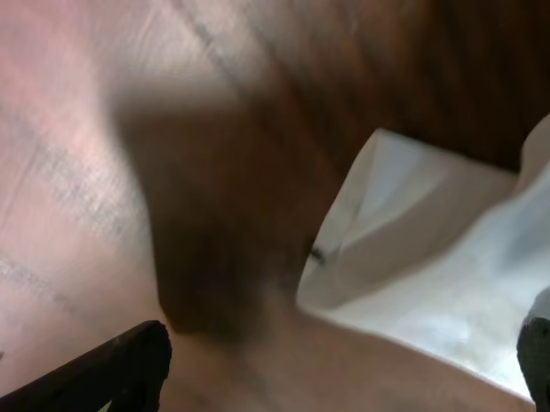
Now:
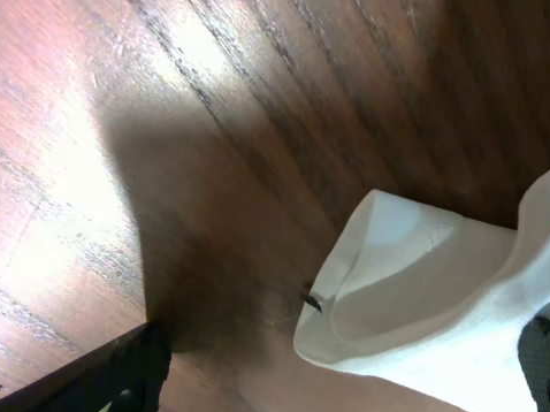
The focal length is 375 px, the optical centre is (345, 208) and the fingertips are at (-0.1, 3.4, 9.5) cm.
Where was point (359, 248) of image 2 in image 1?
[362, 194]
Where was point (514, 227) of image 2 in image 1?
[518, 169]
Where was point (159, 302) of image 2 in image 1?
[160, 259]
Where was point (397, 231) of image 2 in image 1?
[401, 174]
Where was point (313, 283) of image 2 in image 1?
[316, 237]
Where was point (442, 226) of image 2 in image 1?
[446, 166]
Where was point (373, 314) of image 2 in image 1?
[377, 265]
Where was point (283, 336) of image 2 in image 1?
[286, 293]
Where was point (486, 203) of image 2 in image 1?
[489, 142]
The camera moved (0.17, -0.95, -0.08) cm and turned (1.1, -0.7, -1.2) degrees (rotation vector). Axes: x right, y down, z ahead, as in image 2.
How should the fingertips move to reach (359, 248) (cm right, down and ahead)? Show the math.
Same point in image 1: (362, 194)
Lens distortion: small
Corrected for the turn = (362, 194) rotated by (-1.1, 0.7, 1.2) degrees = (367, 202)
Parallax in y = 202 - 248 = -46 px
Pixels from centre = 202 - 208 = -6 px
Depth = (focal length · move down - pixels from centre · move ahead) / parallax = (375 · (-0.95) - (-6) · (-0.08)) / (-46) = (-356.25 - 0.48) / (-46) = -356.73 / (-46) = 7.8 cm
Right of the camera = (x - centre x) · depth / focal length = (359 - 345) · 7.8 / 375 = 0.3 cm
Down from the camera = (y - centre y) · depth / focal length = (248 - 208) · 7.8 / 375 = 0.8 cm
From the fingertips = (right, down, depth) - fingertips = (0.3, 0.8, 7.8) - (-0.1, 3.4, 9.5) = (0.4, -2.6, -1.7) cm
Between the fingers? no
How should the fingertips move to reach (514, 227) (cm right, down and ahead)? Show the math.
Same point in image 1: (518, 169)
Lens distortion: small
Corrected for the turn = (518, 169) rotated by (-1.1, 0.7, 1.2) degrees = (524, 180)
Parallax in y = 180 - 227 = -47 px
Pixels from centre = 180 - 208 = -28 px
Depth = (focal length · move down - pixels from centre · move ahead) / parallax = (375 · (-0.95) - (-28) · (-0.08)) / (-47) = (-356.25 - 2.24) / (-47) = -358.49 / (-47) = 7.6 cm
Right of the camera = (x - centre x) · depth / focal length = (514 - 345) · 7.6 / 375 = 3.4 cm
Down from the camera = (y - centre y) · depth / focal length = (227 - 208) · 7.6 / 375 = 0.4 cm
From the fingertips = (right, down, depth) - fingertips = (3.4, 0.4, 7.6) - (-0.1, 3.4, 9.5) = (3.5, -3.0, -1.9) cm
Between the fingers? no
